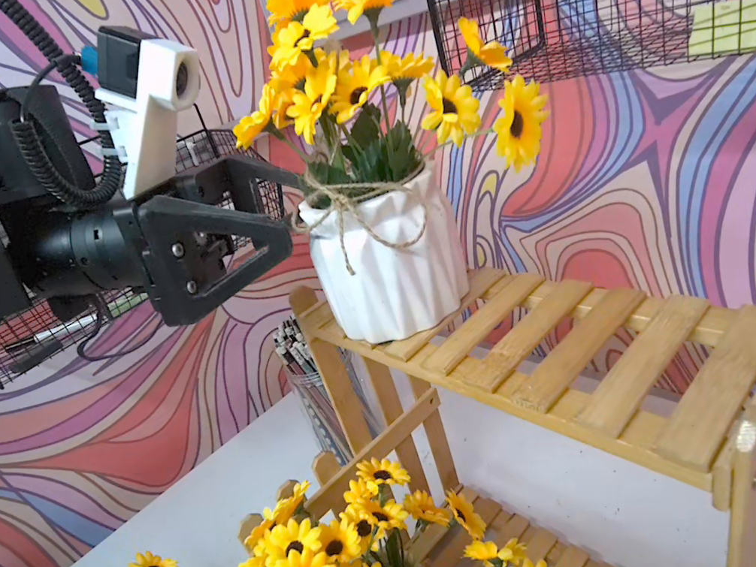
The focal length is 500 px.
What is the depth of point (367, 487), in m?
0.38
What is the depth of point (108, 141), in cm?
32.3
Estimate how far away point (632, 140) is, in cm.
53.3
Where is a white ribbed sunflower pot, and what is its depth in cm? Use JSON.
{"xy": [404, 286], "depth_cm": 29.1}
